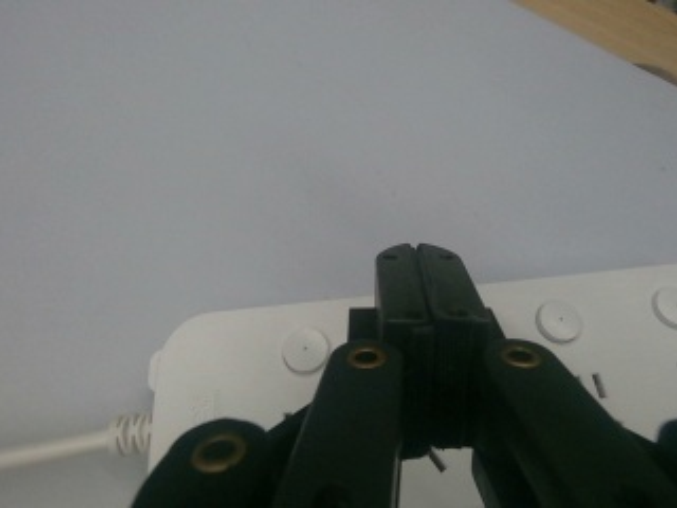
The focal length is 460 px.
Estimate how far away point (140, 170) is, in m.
0.218
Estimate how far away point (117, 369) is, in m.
0.174
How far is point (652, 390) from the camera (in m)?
0.144
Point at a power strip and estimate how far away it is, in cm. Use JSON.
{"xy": [661, 333], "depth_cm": 15.4}
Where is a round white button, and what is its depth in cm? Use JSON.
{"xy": [559, 320], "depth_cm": 15.4}
